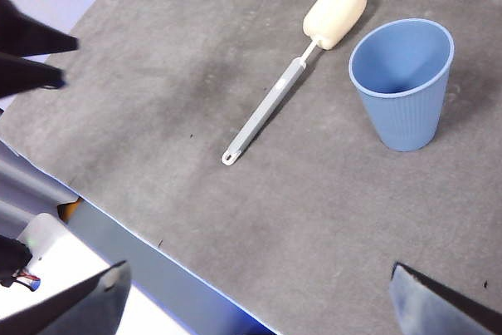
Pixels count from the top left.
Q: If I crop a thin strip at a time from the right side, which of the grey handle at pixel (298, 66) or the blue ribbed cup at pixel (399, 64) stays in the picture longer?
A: The grey handle.
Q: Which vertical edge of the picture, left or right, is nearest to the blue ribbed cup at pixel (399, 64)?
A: Right.
